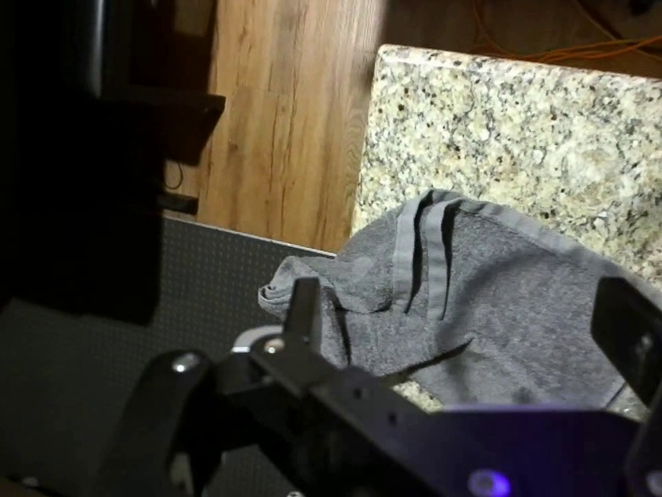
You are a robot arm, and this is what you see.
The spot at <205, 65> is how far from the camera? 151.1 centimeters from the camera.
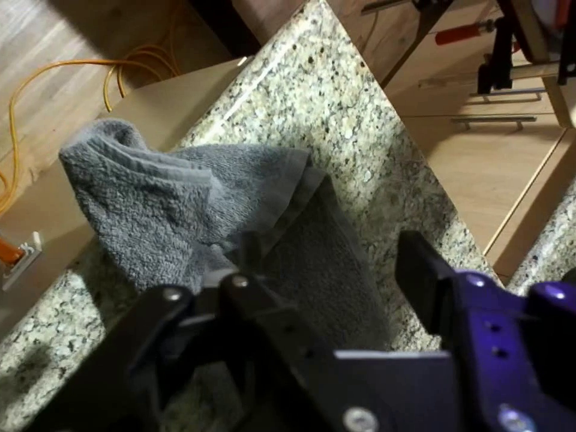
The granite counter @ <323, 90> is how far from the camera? 44.8 centimeters from the camera.
